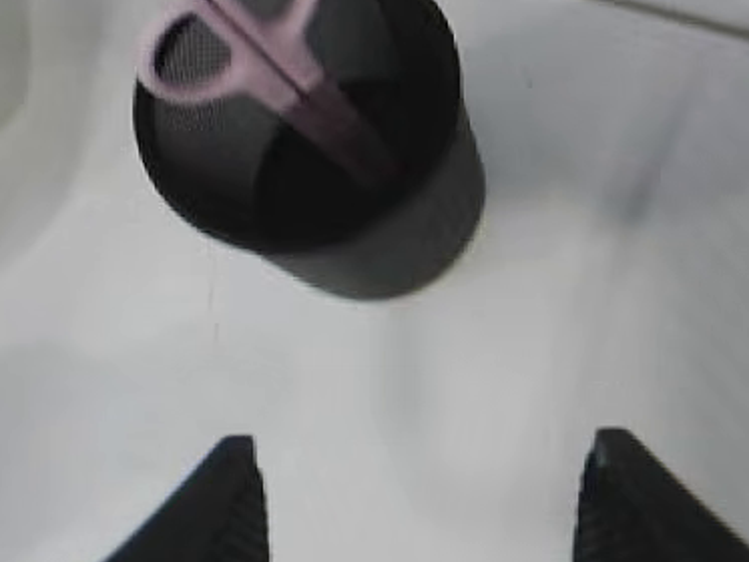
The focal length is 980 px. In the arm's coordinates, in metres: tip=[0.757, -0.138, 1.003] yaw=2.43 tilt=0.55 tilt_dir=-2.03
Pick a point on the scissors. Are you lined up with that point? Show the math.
Scissors: at (272, 65)
Spot straight below the gripper: (500, 396)
Offset right in the picture ~ -0.054 m
Offset up in the picture ~ 0.091 m
Picture right, in the arm's axes = (cos(yaw), sin(yaw)) = (cos(2.43), sin(2.43)) = (-0.757, 0.653)
Picture up, in the arm's axes = (-sin(yaw), cos(yaw)) = (-0.653, -0.757)
Move = offset right * picture right + offset up * picture up = -0.054 * (-0.757, 0.653) + 0.091 * (-0.653, -0.757) = (-0.019, -0.104) m
Goal = tip + move = (0.757, -0.138) + (-0.019, -0.104) = (0.738, -0.242) m
Length of the move = sqrt((-0.019)**2 + (-0.104)**2) = 0.106 m
Lined up (within 0.02 m)? 0.106 >= 0.02, so no
